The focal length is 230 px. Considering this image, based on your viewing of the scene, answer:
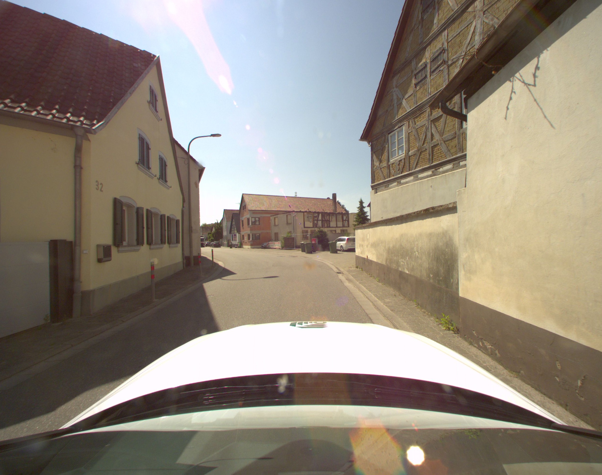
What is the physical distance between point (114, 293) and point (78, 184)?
2.68 meters

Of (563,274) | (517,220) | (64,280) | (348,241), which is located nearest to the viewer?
(563,274)

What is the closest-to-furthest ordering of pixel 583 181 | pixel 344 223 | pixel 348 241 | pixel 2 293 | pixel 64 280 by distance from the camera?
pixel 583 181 → pixel 2 293 → pixel 64 280 → pixel 348 241 → pixel 344 223

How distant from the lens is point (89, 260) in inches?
191

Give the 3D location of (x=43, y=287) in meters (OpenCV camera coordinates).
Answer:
(-4.81, 0.93, 4.14)

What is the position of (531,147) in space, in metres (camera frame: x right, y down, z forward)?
(2.06, -0.79, 2.04)

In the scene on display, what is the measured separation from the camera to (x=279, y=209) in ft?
143

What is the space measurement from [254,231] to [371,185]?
32716mm

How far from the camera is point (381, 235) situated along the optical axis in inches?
281

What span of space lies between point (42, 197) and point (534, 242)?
7734mm

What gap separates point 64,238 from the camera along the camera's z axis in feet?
15.2

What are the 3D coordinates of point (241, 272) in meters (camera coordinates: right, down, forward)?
(-2.98, 1.66, 10.50)

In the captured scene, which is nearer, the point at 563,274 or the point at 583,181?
the point at 583,181

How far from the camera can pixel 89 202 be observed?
4884mm

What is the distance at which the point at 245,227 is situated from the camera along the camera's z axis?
44.3m

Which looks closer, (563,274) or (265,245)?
(563,274)

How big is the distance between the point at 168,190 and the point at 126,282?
17.1ft

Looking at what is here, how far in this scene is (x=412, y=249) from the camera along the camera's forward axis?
4.94m

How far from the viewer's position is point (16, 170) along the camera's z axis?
427cm

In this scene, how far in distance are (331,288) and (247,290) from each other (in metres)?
2.52

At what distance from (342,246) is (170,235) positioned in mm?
15600

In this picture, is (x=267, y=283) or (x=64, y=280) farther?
(x=267, y=283)

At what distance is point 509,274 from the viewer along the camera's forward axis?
2.30 metres
